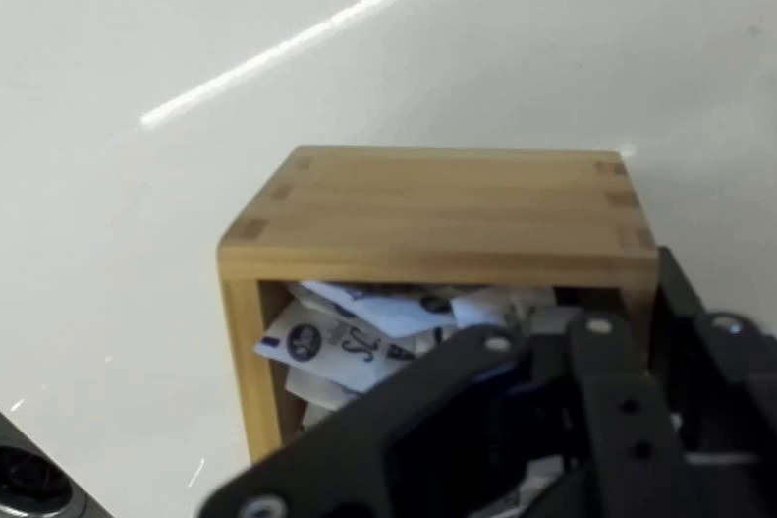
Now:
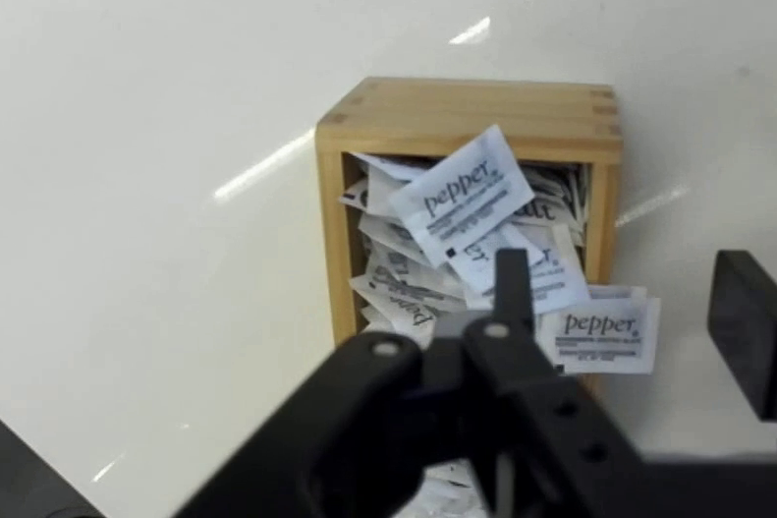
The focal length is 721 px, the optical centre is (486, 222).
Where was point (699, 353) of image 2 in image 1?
hidden
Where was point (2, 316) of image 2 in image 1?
out of view
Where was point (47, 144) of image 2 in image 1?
out of view
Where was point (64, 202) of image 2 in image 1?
[10, 108]
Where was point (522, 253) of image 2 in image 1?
moved
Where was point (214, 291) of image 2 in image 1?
[175, 216]
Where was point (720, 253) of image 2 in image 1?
moved
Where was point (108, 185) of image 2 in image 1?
[63, 92]
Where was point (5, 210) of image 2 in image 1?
out of view
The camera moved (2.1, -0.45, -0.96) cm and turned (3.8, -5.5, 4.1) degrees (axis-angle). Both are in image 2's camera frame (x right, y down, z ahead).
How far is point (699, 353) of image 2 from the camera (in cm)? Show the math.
Same point in image 1: hidden, so can't triangulate
Estimated depth ≈ 30.2 cm
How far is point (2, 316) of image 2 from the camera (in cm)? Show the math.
Same point in image 1: out of view, so can't triangulate
Estimated depth ≈ 32.9 cm
